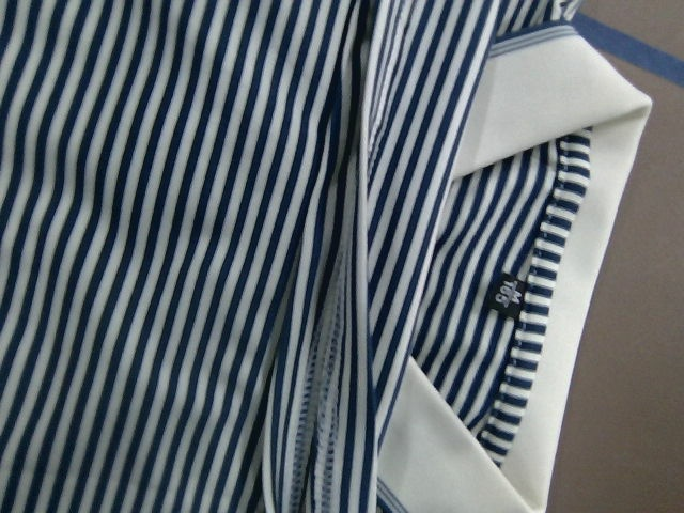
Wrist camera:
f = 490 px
- foreground pick, the surface at column 606, row 187 vs the surface at column 168, row 367: the surface at column 168, row 367
- foreground pick, the surface at column 651, row 113 vs the surface at column 465, row 22: the surface at column 465, row 22
- depth to the small dark label at column 506, row 290: 0.18 metres
